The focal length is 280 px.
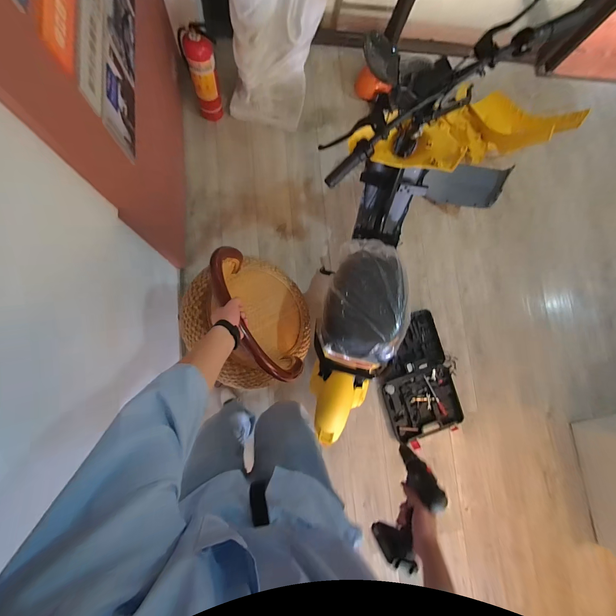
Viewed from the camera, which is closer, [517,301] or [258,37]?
[258,37]

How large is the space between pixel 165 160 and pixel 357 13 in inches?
64.29

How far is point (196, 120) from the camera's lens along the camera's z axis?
60.29 inches

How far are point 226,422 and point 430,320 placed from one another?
49.10 inches

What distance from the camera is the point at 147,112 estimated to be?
1.18 meters

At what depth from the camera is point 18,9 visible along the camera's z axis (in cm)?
46.1

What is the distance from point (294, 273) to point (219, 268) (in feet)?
2.80

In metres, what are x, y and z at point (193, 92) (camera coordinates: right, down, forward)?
(-0.623, -1.172, 1.512)

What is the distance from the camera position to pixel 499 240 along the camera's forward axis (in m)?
1.87

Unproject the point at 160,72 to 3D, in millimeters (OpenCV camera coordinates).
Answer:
(-664, -1064, 1256)

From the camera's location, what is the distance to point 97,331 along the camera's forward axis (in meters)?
0.67

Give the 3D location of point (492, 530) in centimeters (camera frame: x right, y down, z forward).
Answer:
(102.9, 124.2, 156.0)

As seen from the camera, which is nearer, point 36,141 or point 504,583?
point 36,141

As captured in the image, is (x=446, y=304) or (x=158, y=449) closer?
(x=158, y=449)

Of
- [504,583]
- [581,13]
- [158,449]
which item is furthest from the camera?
[581,13]

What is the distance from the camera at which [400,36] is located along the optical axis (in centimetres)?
173.3

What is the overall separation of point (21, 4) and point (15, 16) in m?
0.03

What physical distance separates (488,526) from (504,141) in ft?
7.57

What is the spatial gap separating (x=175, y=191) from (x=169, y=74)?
1.745 feet

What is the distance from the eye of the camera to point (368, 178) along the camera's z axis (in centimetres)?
126.5

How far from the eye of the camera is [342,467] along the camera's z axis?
57.63 inches

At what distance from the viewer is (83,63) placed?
62.5cm

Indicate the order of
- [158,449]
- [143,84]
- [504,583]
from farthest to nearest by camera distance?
[504,583] → [143,84] → [158,449]
